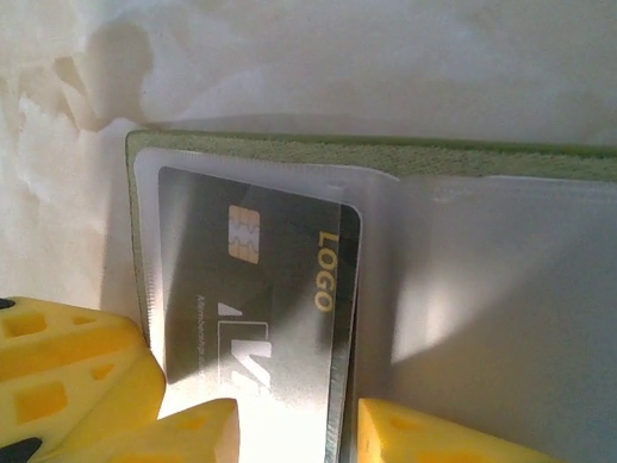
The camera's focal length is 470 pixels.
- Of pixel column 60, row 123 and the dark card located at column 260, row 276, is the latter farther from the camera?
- No
